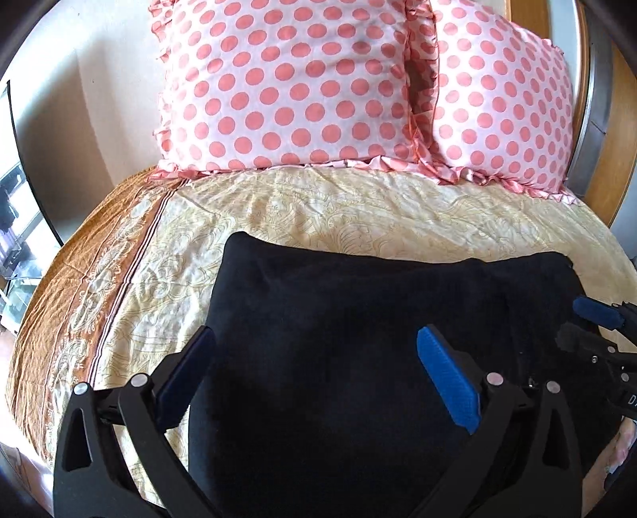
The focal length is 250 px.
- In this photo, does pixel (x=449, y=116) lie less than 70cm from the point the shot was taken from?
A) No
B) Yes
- B
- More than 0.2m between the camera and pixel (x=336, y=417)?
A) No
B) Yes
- A
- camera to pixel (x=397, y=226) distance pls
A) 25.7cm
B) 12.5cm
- A
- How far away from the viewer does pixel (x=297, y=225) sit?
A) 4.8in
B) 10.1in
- B
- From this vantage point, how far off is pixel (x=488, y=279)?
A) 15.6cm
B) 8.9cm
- A
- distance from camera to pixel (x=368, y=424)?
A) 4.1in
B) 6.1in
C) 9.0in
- A
